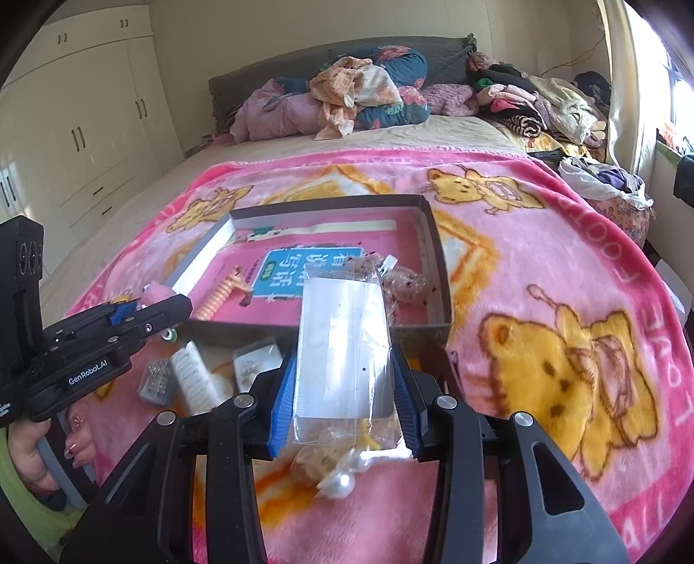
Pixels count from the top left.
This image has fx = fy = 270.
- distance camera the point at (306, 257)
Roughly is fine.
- Depth: 314 mm.
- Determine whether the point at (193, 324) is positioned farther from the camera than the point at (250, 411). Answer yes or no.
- yes
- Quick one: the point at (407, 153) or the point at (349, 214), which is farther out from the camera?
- It would be the point at (407, 153).
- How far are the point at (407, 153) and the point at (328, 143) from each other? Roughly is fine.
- approx 395 mm
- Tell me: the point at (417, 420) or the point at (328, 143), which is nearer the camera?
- The point at (417, 420), I think.
